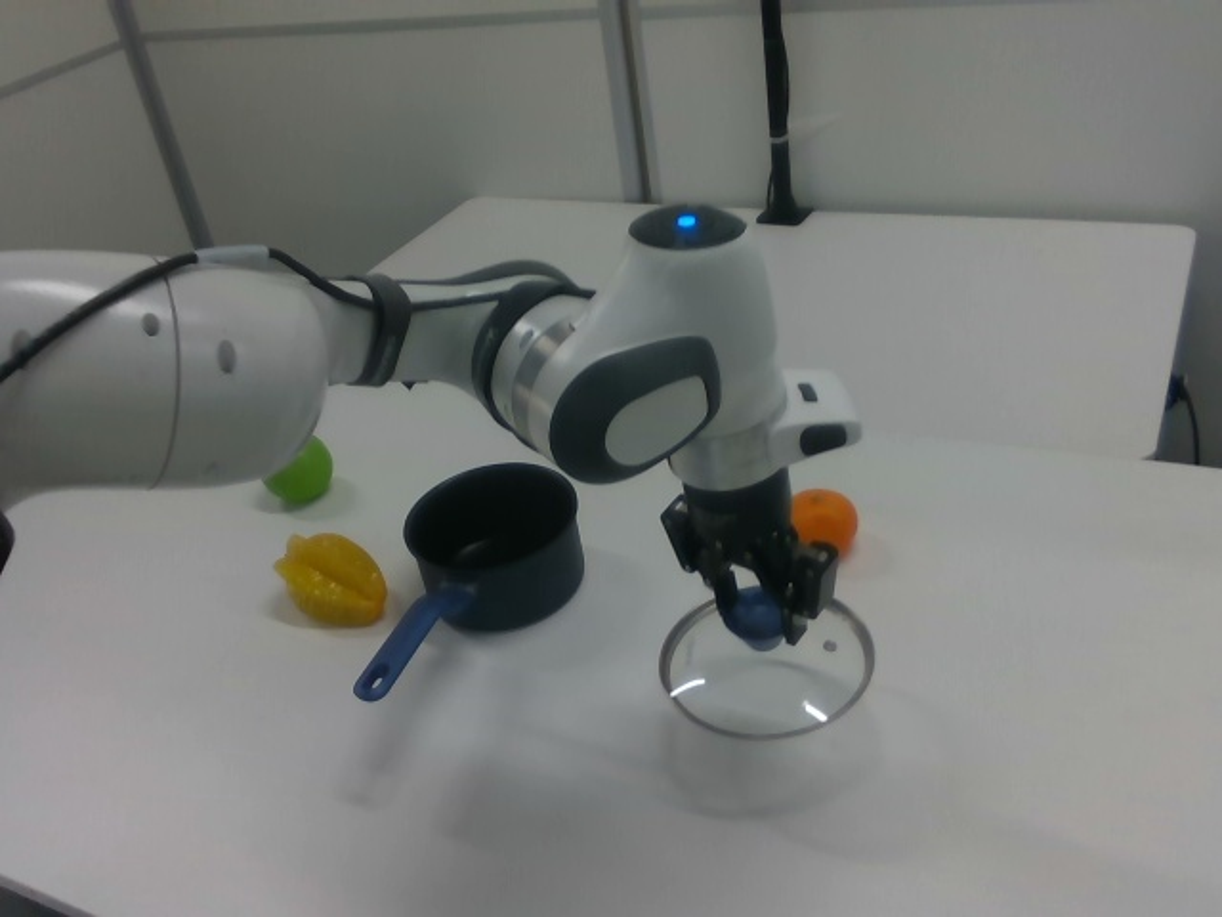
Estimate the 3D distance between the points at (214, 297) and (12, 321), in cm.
8.4
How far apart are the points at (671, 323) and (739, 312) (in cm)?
4.5
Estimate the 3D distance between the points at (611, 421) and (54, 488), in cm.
28.6
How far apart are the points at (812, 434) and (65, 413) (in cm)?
44.9
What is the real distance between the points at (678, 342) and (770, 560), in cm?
22.4
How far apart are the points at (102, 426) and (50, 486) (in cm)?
4.1
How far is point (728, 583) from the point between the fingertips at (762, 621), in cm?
4.0
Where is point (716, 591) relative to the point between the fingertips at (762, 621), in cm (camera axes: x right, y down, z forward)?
-3.7, -2.5, -0.8
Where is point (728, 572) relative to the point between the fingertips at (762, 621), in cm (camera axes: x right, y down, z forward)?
-2.7, -3.9, -0.3
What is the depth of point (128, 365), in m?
0.495
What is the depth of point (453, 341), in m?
0.724
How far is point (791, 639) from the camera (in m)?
0.875
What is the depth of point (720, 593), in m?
0.900
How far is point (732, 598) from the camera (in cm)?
91.8
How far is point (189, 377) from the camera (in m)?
0.506
